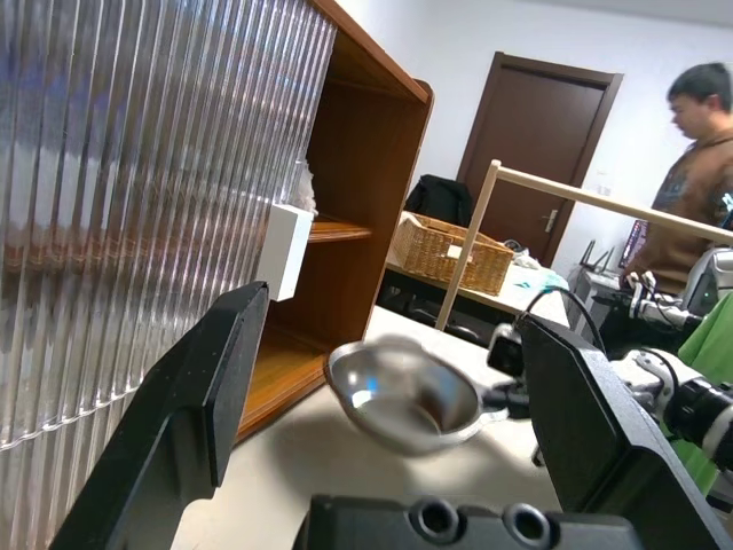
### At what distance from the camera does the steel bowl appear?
42.9 cm

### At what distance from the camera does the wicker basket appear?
116.8 cm

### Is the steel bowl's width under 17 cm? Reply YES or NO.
YES

